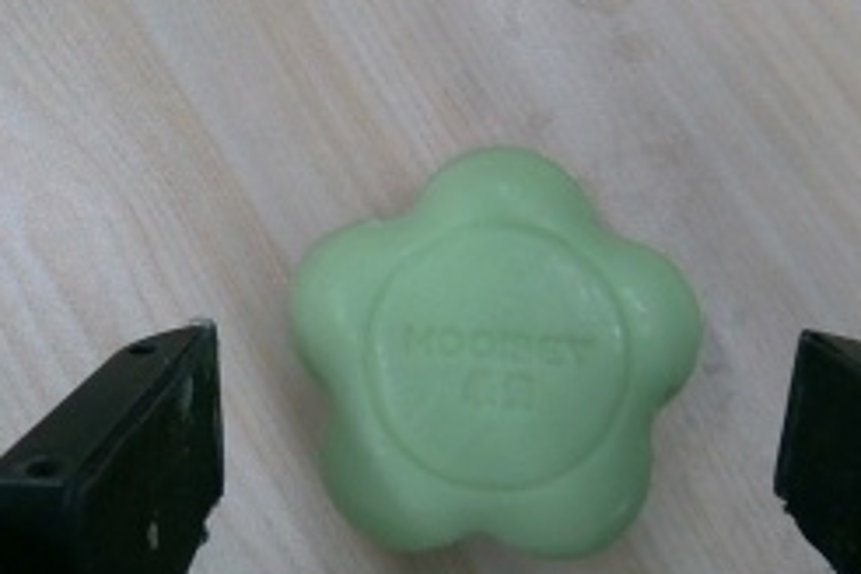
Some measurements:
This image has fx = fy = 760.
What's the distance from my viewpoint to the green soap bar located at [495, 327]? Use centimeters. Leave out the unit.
11.1
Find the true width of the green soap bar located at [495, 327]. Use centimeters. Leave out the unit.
6.1
